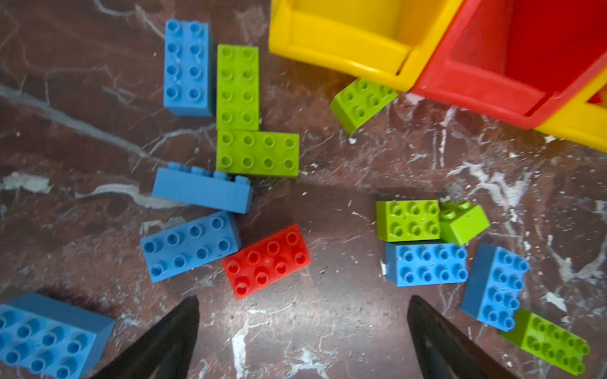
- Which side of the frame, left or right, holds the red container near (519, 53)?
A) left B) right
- B
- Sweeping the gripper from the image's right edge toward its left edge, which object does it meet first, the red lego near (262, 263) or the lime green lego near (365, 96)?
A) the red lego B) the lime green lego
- B
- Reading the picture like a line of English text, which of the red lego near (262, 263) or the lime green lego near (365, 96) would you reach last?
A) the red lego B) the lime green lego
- B
